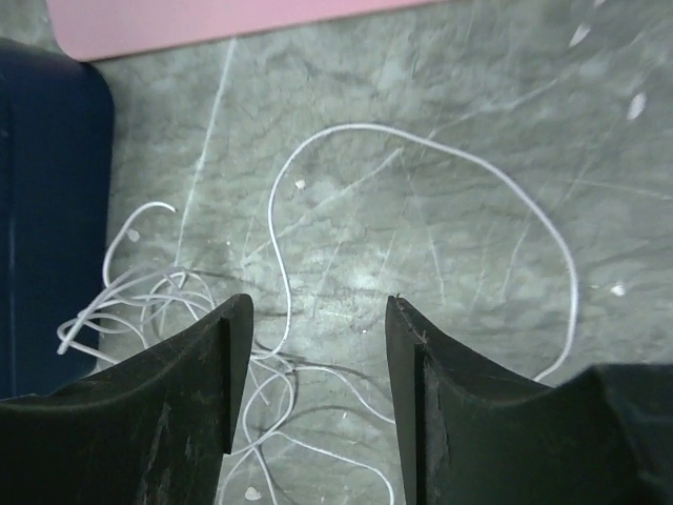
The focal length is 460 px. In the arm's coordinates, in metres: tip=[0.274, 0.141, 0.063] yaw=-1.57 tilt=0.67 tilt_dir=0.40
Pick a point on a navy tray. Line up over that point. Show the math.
Navy tray: at (14, 236)
Where the gripper would land: (363, 261)
Offset right in the image ~ -0.137 m
Offset up in the image ~ 0.014 m
Image right, in the arm's axes = (cos(yaw), sin(yaw)) = (cos(-1.57), sin(-1.57)) = (0.001, -1.000)
Image up, in the arm's axes = (-sin(yaw), cos(yaw)) = (1.000, 0.001)
Move = offset right * image right + offset up * image up = -0.137 * (0.001, -1.000) + 0.014 * (1.000, 0.001) = (0.014, 0.137) m
Goal = tip + move = (0.274, 0.141) + (0.014, 0.137) = (0.288, 0.278) m
Length of the move = sqrt(0.014**2 + 0.137**2) = 0.138 m
Lined up before moving (within 0.02 m)? 0.138 >= 0.02, so no
